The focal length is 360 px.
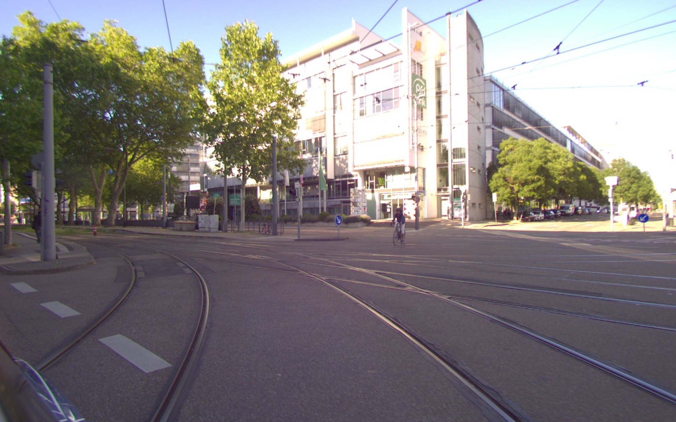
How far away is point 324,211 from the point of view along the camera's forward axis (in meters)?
54.3

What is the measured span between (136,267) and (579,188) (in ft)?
241

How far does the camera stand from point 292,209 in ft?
200

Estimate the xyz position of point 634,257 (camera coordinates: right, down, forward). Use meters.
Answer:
(10.98, 1.66, 13.55)

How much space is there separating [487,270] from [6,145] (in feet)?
73.2

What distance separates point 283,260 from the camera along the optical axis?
14005 millimetres

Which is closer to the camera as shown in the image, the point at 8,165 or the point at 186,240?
the point at 8,165

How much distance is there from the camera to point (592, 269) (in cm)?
1039

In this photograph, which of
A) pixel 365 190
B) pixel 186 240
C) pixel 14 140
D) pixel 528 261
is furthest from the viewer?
pixel 365 190

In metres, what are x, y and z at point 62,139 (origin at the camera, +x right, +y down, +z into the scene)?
(-14.40, -3.60, 18.89)

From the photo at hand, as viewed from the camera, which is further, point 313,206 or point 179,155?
point 313,206

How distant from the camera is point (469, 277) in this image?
9.41m

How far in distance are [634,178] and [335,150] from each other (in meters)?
36.4

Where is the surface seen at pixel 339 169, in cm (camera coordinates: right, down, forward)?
(21, -608, 5410)

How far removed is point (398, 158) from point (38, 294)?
40512mm

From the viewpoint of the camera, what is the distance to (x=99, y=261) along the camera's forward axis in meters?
14.2

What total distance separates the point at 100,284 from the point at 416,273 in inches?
322

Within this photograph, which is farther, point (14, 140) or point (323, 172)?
point (323, 172)

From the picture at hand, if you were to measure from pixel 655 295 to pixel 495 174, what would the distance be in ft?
152

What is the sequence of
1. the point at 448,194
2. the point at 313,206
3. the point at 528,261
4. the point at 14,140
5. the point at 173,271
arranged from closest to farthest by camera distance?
1. the point at 173,271
2. the point at 528,261
3. the point at 14,140
4. the point at 448,194
5. the point at 313,206

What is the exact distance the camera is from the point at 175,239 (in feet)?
98.9

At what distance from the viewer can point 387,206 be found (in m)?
51.2

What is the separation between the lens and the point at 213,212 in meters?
60.5
